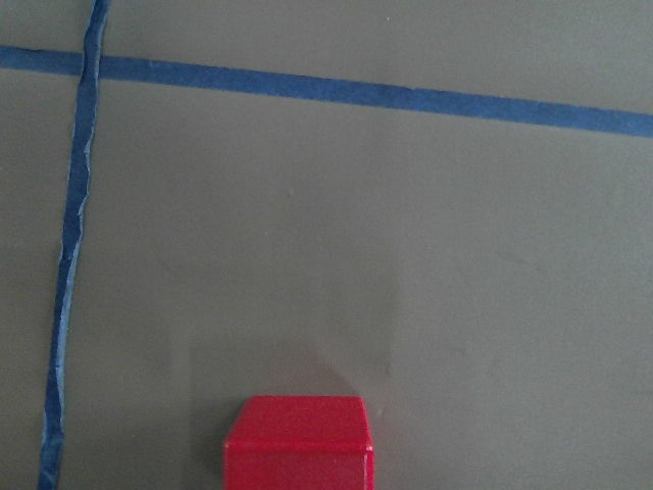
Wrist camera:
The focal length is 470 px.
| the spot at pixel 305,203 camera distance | 20 cm |
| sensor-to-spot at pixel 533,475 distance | 21 cm |
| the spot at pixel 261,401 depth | 20 cm |
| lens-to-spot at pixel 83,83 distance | 20 cm |
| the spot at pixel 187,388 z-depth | 21 cm |
